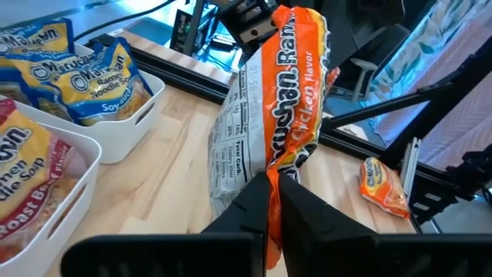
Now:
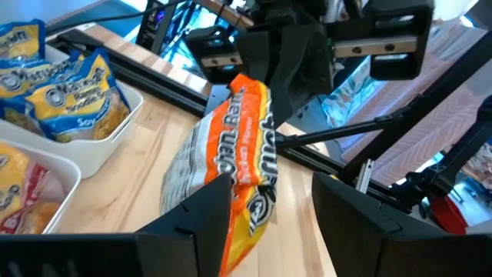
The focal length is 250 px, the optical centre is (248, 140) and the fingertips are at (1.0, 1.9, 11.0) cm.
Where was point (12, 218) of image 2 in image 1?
[39, 190]
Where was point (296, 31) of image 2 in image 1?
out of view
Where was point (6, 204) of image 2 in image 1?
[31, 174]
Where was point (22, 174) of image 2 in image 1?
[46, 147]
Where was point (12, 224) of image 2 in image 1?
[39, 196]
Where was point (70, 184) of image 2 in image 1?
[92, 159]
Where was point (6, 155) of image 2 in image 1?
[30, 129]
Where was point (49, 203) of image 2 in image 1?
[74, 179]
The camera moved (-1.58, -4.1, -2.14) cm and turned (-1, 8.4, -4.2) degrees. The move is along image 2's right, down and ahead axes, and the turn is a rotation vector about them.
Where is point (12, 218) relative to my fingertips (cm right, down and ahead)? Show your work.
In image 1: (39, 190)
Lens distortion: small
Corrected for the turn = (39, 190) rotated by (1, -8.4, 4.2) degrees = (-35, 174)
Parallax in x = -35 - 12 = -47 px
Pixels from centre = -35 - 248 = -283 px
Depth = (focal length · move right - pixels from centre · move ahead) / parallax = (250 · (-1.58) - (-283) · (-2.14)) / (-47) = (-395 - 605.62) / (-47) = -1000.62 / (-47) = 21.3 cm
Right of the camera ≈ -20.4 cm
Down from the camera ≈ 6.7 cm
From the fingertips = (right, down, depth) - fingertips = (-20.4, 6.7, 21.3) - (1.0, 1.9, 11.0) = (-21.4, 4.8, 10.3) cm
Would closing now pinch that exact spot? no
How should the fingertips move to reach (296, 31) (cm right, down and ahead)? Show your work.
In image 1: out of view, so can't triangulate
Depth by eye ≈ 18.3 cm
Right of the camera = (x - centre x) · depth / focal length = (296 - 248) · 18.3 / 250 = 3.5 cm
Down from the camera = (y - centre y) · depth / focal length = (31 - 140) · 18.3 / 250 = -8.0 cm
From the fingertips = (right, down, depth) - fingertips = (3.5, -8.0, 18.3) - (1.0, 1.9, 11.0) = (2.5, -9.9, 7.3) cm
Would closing now pinch that exact spot? no
